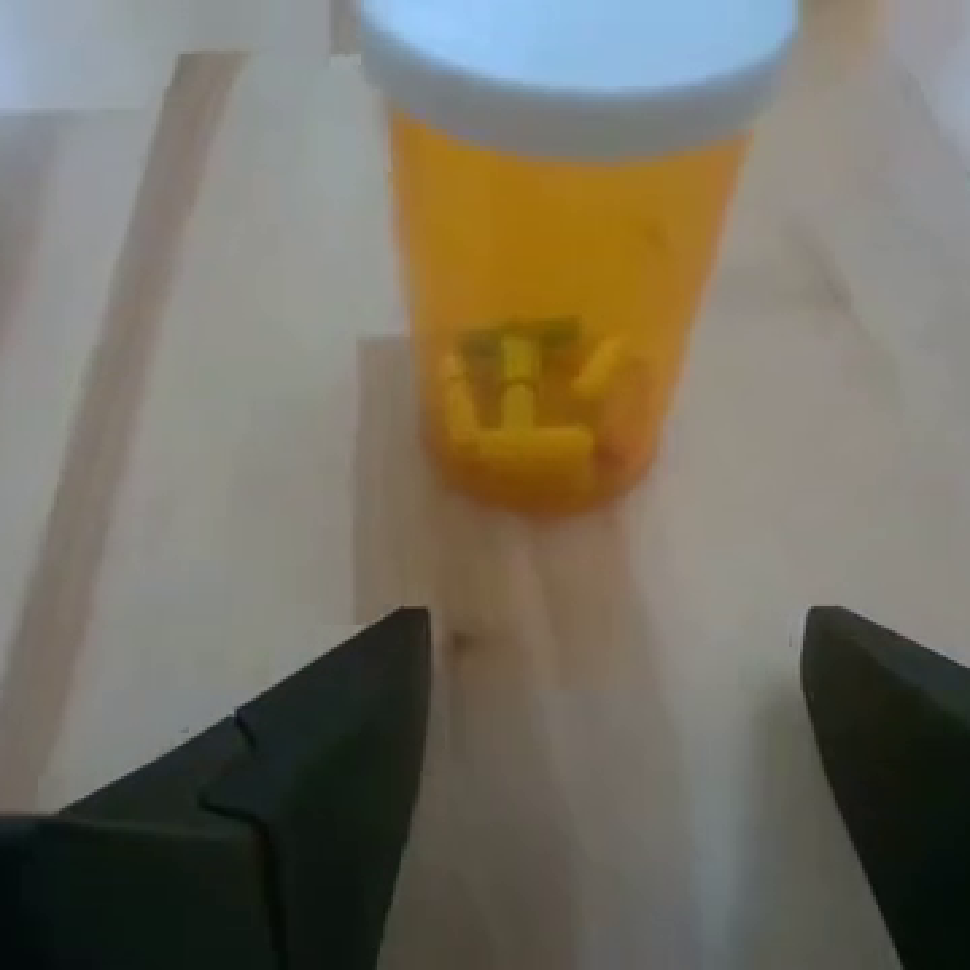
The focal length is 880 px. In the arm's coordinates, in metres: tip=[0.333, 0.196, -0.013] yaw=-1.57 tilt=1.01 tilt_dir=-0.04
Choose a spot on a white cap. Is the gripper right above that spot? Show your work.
White cap: pixel (561, 79)
Where the gripper would land: (614, 659)
Offset right in the picture ≈ -0.012 m
Offset up in the picture ≈ 0.021 m
Picture right, in the arm's axes = (cos(yaw), sin(yaw)) = (cos(-1.57), sin(-1.57)) = (0.001, -1.000)
Picture up, in the arm's axes = (-sin(yaw), cos(yaw)) = (1.000, 0.001)
Move = offset right × picture right + offset up × picture up = -0.012 × (0.001, -1.000) + 0.021 × (1.000, 0.001) = (0.021, 0.012) m
Goal = tip + move = (0.333, 0.196) + (0.021, 0.012) = (0.354, 0.208) m
Distance to move = √(0.021² + 0.012²) = 0.024 m
Lined up (within 0.02 m)? 0.024 ≥ 0.02, so no
